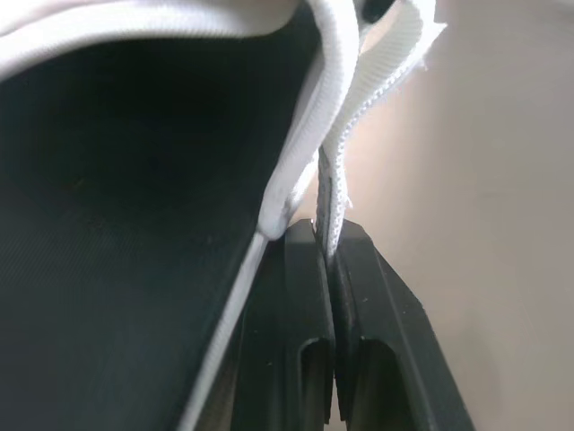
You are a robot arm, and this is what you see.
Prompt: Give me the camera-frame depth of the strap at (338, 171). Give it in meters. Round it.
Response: 0.07

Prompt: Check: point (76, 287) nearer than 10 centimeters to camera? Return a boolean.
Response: True

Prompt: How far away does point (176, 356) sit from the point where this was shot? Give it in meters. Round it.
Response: 0.07

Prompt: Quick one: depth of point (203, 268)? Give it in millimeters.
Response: 78

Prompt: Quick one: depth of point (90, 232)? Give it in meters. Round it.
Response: 0.08

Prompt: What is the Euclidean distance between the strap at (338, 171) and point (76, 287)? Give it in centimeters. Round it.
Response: 6

